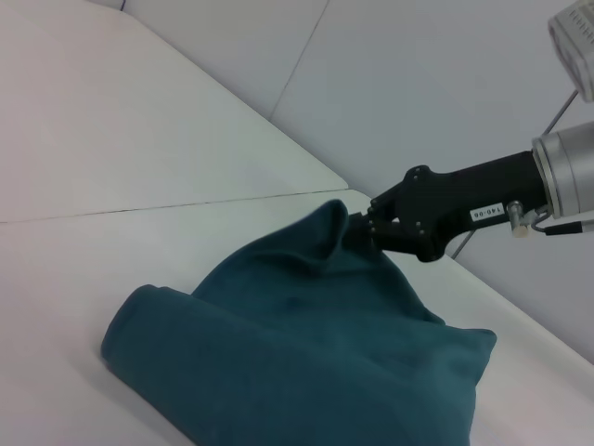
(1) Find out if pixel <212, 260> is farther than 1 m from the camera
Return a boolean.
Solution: False
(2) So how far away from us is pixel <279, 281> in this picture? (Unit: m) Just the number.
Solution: 0.484
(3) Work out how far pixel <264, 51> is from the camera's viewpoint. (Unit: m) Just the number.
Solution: 0.969
